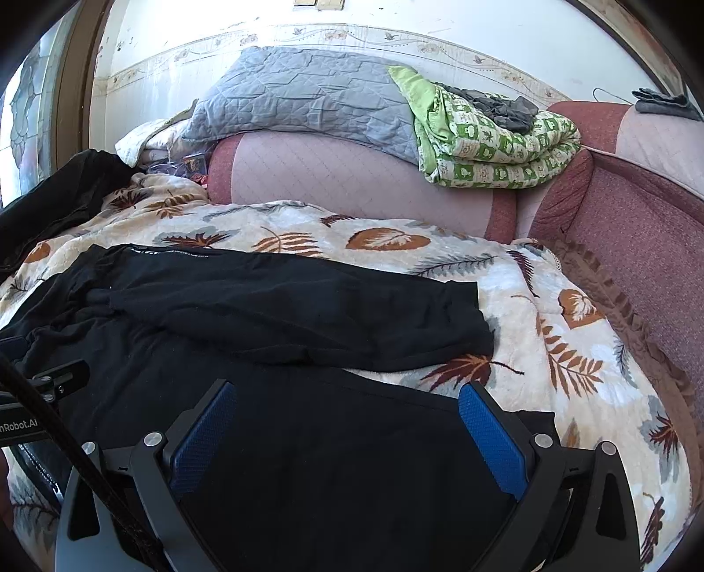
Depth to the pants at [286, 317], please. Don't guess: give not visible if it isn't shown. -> Relative to the camera, the pants at [286, 317] sits at a depth of 0.216 m.
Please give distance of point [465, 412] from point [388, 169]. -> Point [465, 412] and point [388, 169] are 0.555 m apart.
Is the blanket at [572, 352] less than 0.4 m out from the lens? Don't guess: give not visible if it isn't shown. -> Yes.
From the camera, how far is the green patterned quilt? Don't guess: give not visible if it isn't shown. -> From where the picture was taken, the green patterned quilt is about 0.405 m away.
